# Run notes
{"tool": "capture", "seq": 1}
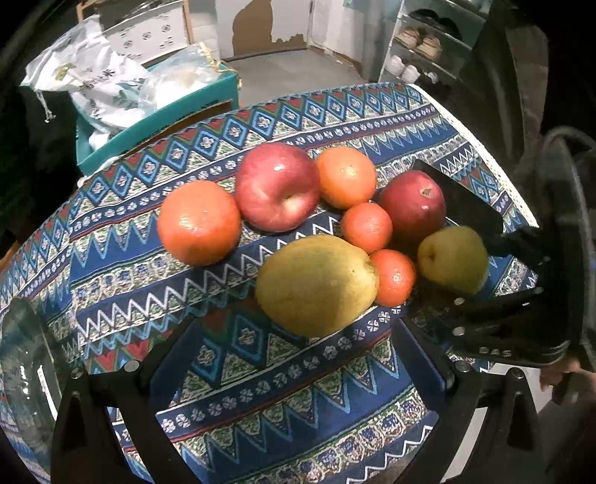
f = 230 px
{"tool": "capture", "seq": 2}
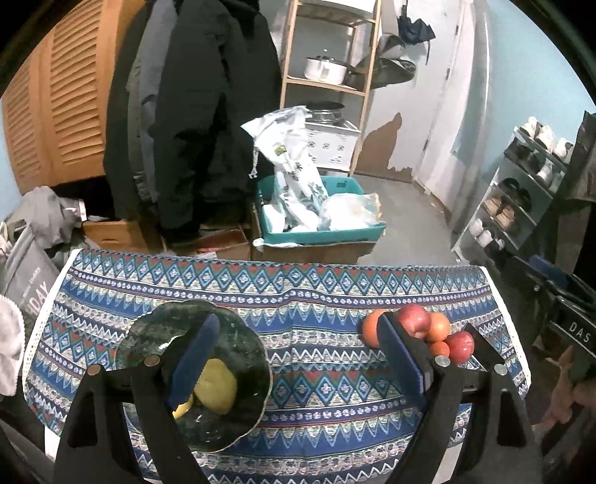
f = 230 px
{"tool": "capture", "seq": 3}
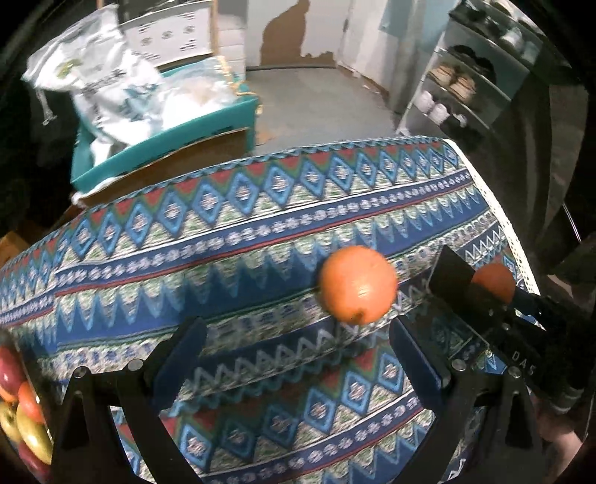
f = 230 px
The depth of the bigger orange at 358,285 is 0.154 m.
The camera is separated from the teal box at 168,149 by 0.297 m.
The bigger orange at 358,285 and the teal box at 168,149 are 0.341 m apart.
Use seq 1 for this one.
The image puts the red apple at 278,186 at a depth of 0.155 m.
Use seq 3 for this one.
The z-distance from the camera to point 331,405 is 0.155 m.
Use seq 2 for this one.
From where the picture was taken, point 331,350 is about 0.334 m away.
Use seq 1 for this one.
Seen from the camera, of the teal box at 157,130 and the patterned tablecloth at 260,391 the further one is the teal box.
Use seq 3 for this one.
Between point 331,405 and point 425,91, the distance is 1.090 m.
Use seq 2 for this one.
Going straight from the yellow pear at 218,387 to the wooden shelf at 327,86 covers 0.830 m.
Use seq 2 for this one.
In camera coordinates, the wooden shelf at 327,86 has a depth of 0.604 m.
